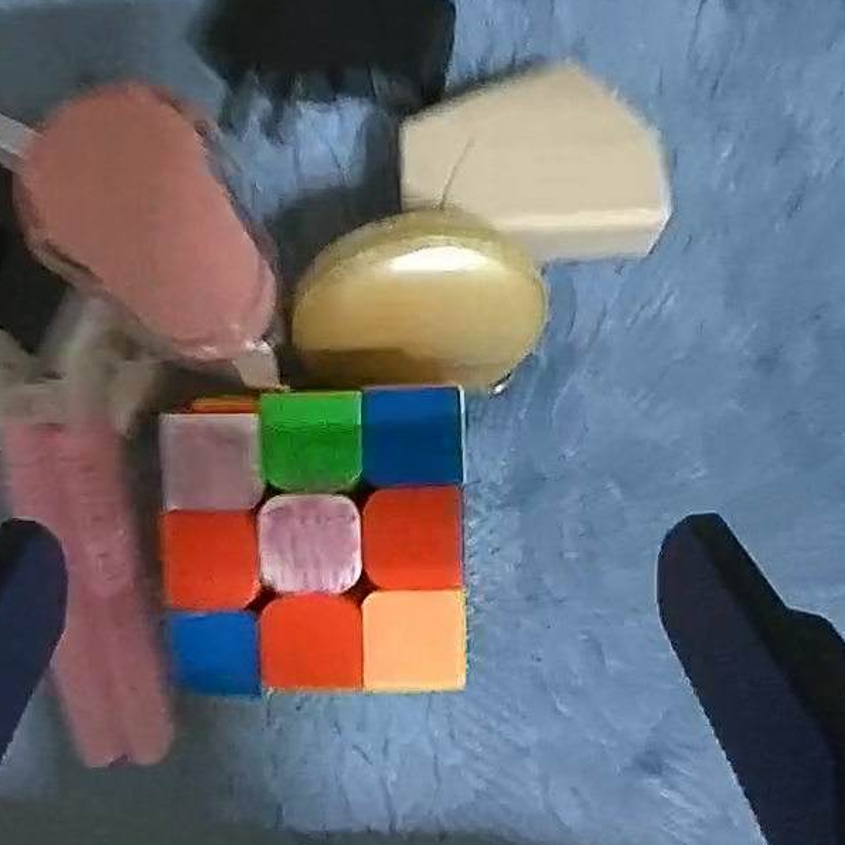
Query: The gripper is over the pink bar and must go to the colour cube located at <316, 539>. Which way across the image should it move, left or right?
Result: right
Query: Excluding the object nearer the left edge of the view, which one remains, the pink bar or the colour cube located at <316, 539>?
Result: the colour cube
Query: If this image were a map with north pointing up, which of the black adapter or the colour cube located at <316, 539> would lie further north?
Result: the black adapter
